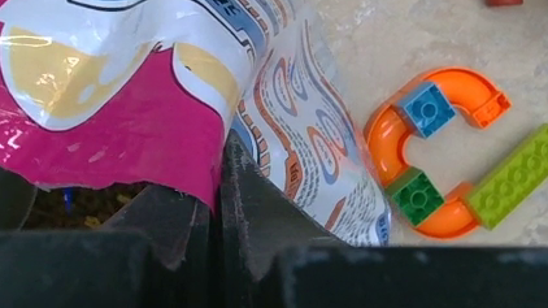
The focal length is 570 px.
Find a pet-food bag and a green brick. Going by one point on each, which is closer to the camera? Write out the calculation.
Pet-food bag: pixel (108, 37), depth ≈ 11.7 cm
Green brick: pixel (540, 154), depth ≈ 45.5 cm
Compare the depths: 11.7 < 45.5
Answer: pet-food bag
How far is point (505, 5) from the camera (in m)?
0.471
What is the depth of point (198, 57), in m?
0.117
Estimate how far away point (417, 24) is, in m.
0.463
